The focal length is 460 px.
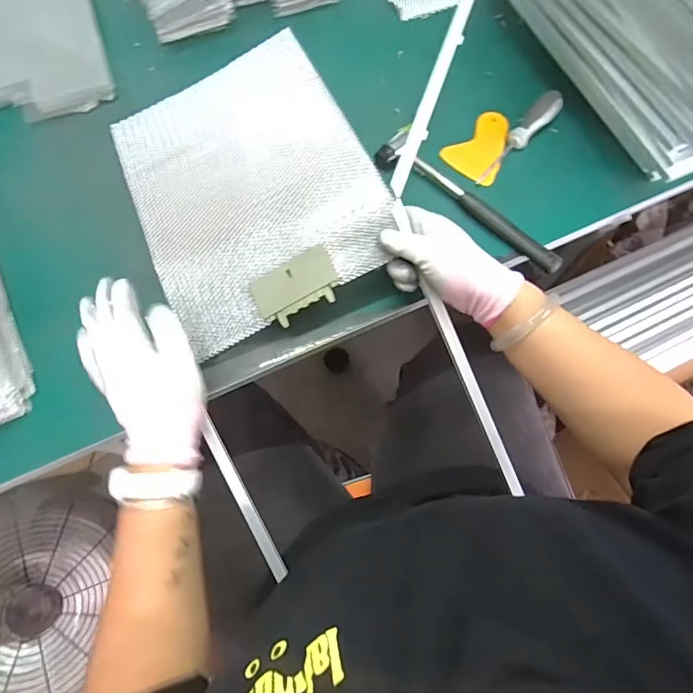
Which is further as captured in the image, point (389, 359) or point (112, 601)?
point (389, 359)

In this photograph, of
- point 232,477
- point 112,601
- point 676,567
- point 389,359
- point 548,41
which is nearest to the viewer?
point 676,567

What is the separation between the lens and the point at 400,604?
0.860ft

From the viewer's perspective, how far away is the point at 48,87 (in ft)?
1.870

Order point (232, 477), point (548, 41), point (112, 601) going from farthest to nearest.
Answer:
point (548, 41)
point (232, 477)
point (112, 601)

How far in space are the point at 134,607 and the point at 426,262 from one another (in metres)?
0.369

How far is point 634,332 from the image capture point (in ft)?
2.748

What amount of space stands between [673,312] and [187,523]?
2.765 feet

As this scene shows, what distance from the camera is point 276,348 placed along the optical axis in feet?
1.624

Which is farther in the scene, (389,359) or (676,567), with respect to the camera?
(389,359)

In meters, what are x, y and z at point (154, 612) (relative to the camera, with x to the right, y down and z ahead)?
(-0.147, 0.204, 0.356)

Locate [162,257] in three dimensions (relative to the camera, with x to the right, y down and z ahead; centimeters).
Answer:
(-19.5, -9.4, 49.1)

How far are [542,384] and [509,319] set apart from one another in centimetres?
6.8

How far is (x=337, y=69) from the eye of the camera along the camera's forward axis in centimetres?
68.0

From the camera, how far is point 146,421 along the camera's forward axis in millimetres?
394

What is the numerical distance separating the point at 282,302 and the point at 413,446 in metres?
0.316

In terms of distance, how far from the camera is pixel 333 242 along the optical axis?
0.459m

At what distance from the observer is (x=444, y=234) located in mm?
440

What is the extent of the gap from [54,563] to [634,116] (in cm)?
110.7

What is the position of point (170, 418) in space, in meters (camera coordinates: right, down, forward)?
(-0.148, 0.060, 0.389)

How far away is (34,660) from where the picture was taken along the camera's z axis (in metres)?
0.774

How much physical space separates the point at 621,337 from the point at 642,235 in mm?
362

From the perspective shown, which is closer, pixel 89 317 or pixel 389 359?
pixel 89 317
